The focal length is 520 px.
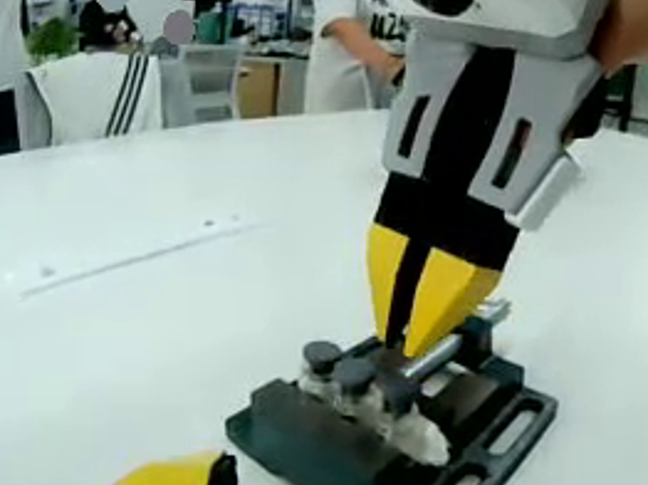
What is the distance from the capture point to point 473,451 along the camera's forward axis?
0.25 m

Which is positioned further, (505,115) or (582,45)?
(505,115)

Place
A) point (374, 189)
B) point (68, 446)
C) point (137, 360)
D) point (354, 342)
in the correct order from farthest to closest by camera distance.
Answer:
point (374, 189) → point (354, 342) → point (137, 360) → point (68, 446)

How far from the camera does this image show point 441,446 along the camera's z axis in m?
0.22

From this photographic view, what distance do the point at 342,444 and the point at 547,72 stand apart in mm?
172

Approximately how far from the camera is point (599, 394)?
30.2cm

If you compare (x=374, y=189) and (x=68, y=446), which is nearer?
(x=68, y=446)

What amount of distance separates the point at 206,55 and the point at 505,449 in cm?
331.4

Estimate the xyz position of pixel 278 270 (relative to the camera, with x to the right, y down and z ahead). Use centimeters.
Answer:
(-4.3, 2.6, 48.8)

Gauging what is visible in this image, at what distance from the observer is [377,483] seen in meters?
0.20

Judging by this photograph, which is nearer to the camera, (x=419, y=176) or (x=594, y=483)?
(x=419, y=176)

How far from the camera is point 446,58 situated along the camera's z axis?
200 millimetres

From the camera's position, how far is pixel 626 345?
14.10 inches

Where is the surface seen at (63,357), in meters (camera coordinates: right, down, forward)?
(-0.193, 0.079, 0.339)

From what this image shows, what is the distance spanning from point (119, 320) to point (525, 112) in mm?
338

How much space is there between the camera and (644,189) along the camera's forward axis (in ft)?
2.89

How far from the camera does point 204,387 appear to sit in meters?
0.32

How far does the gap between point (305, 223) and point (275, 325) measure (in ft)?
0.76

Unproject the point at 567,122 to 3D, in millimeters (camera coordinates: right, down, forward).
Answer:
(83, -43, 164)

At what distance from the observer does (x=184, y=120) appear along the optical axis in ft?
4.05

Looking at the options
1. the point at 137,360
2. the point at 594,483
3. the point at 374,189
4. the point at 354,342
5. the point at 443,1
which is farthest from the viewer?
the point at 374,189

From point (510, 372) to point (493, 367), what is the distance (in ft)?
0.04

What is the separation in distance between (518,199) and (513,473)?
159mm
